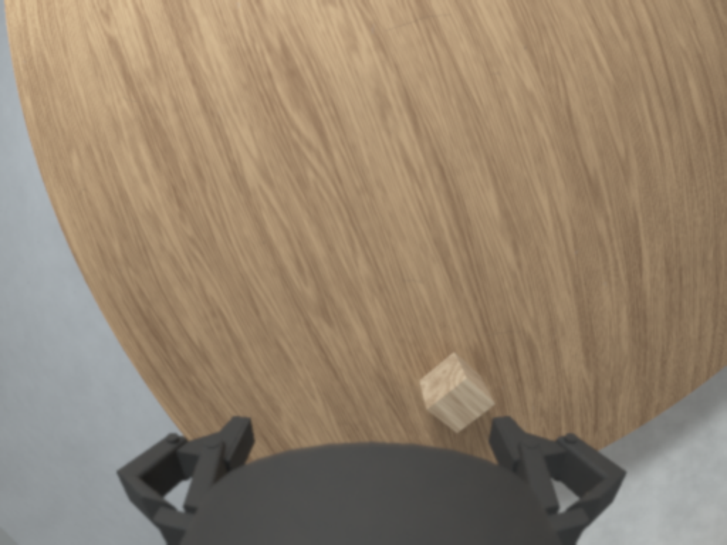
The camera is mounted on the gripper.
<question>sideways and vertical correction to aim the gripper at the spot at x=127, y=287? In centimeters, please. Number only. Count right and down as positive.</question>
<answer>(-19.6, -1.8)</answer>
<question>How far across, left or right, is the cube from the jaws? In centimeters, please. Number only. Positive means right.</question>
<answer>5.8</answer>
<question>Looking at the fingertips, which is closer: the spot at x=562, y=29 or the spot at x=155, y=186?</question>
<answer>spot at x=155, y=186</answer>
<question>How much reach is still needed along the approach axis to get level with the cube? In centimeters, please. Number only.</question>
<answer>11.1</answer>
